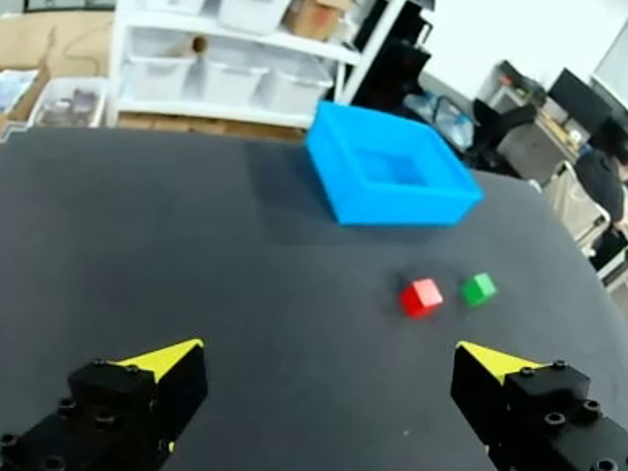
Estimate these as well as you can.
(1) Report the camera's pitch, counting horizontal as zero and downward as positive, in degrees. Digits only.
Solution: 44
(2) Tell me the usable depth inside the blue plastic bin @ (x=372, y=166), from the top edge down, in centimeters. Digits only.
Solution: 6.6
